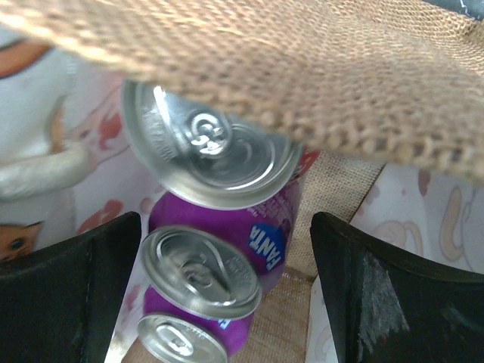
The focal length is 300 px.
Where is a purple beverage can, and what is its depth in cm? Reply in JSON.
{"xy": [231, 333], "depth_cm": 15.3}
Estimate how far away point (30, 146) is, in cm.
6.7
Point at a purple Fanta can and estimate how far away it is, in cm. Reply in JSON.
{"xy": [259, 230], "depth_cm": 11.4}
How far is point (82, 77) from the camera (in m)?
0.070
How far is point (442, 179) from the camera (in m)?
0.129
